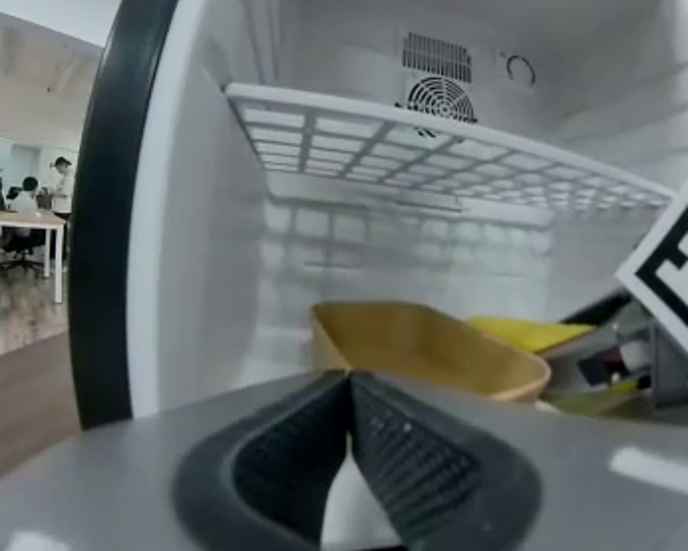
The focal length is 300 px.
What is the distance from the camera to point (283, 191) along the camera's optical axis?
27.8cm

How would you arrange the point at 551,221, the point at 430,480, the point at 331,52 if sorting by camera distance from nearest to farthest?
1. the point at 430,480
2. the point at 331,52
3. the point at 551,221

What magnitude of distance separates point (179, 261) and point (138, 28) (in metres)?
0.078

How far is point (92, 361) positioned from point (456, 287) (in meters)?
0.323

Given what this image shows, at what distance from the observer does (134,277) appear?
0.076 metres

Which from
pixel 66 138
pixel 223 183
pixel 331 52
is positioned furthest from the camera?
pixel 66 138

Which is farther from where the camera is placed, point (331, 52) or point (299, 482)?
point (331, 52)

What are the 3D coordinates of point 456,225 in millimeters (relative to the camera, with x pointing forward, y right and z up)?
(319, 126, 53)

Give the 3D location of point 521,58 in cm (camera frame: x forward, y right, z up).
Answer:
(29.8, 24.1, 27.8)

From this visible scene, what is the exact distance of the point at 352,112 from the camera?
0.375 ft

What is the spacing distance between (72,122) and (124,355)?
4.833 metres

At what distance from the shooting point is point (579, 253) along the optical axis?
29.9 cm

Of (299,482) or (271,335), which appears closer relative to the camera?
(299,482)

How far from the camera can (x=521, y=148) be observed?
129 mm

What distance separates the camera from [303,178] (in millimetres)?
280

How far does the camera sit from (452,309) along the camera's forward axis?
1.084 ft

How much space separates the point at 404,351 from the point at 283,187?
19.5 cm

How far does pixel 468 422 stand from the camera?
7.3cm

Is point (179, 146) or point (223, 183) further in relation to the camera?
point (223, 183)

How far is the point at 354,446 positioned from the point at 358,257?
21.0 centimetres

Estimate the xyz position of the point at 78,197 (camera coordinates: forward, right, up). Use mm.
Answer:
(69, -79, 20)

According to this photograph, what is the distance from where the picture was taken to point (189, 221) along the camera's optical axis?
3.79 inches

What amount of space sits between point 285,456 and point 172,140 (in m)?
0.096
